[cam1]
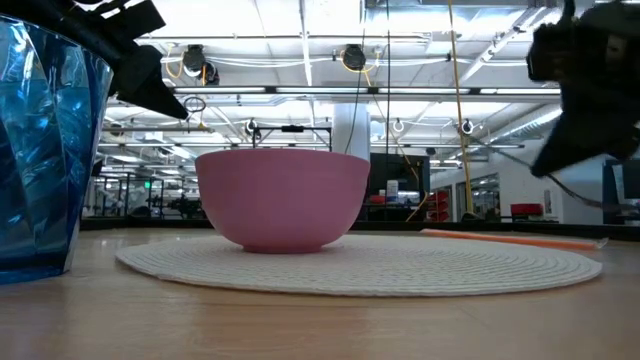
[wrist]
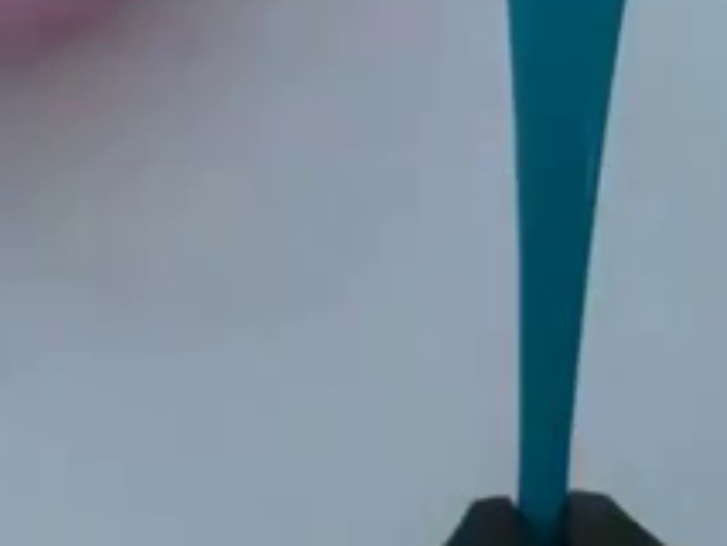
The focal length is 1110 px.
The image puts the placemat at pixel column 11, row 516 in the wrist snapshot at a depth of 8.0 inches.
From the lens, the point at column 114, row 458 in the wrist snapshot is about 8.0 inches away.
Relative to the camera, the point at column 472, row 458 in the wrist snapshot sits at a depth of 7.1 inches.
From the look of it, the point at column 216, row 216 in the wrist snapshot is 8.5 inches from the camera.
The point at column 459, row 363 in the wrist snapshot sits 7.4 inches from the camera.
